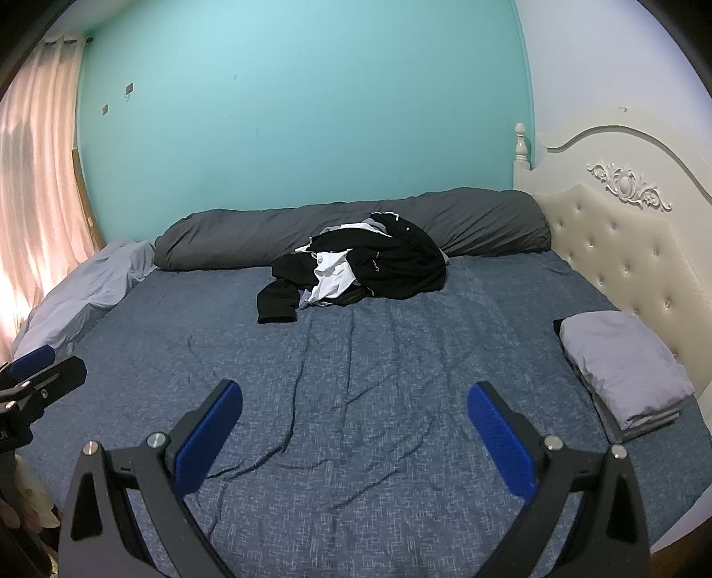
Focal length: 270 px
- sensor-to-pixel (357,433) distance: 0.45 m
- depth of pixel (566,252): 0.77 m
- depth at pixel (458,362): 0.55 m
